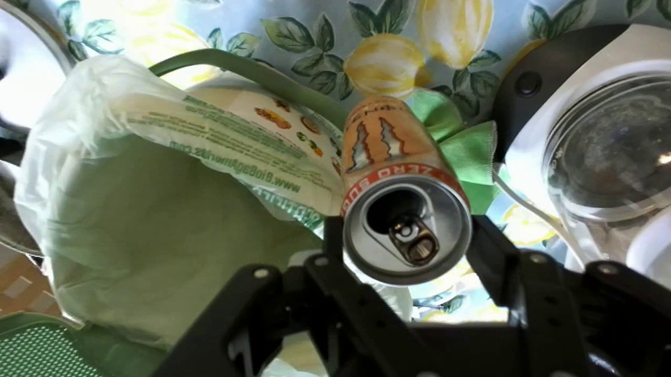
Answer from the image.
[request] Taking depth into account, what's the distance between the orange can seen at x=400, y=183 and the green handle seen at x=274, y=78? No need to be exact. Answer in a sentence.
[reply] Between the orange can seen at x=400, y=183 and the green handle seen at x=274, y=78, the distance is 21 cm.
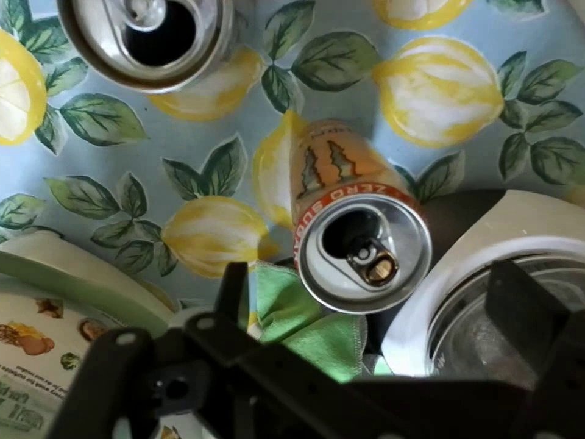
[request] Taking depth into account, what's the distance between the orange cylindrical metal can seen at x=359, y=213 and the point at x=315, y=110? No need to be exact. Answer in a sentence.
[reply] Between the orange cylindrical metal can seen at x=359, y=213 and the point at x=315, y=110, the distance is 15 cm.
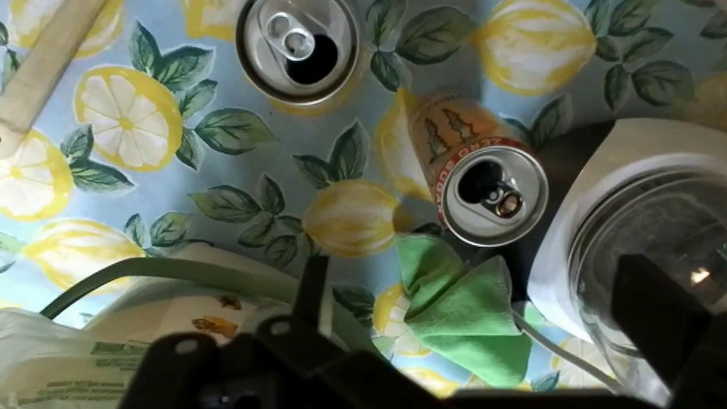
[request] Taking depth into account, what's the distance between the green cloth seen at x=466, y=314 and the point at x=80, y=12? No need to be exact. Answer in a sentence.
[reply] Between the green cloth seen at x=466, y=314 and the point at x=80, y=12, the distance is 35 cm.
